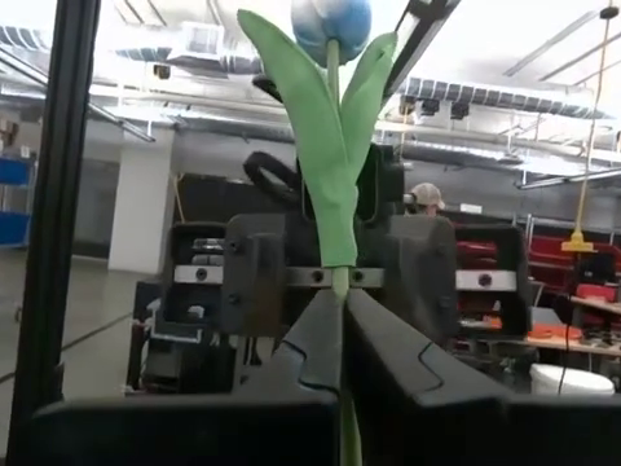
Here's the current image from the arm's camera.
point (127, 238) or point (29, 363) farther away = point (127, 238)
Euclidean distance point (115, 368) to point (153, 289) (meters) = 1.15
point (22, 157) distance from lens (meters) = 3.63
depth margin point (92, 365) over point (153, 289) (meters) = 0.70
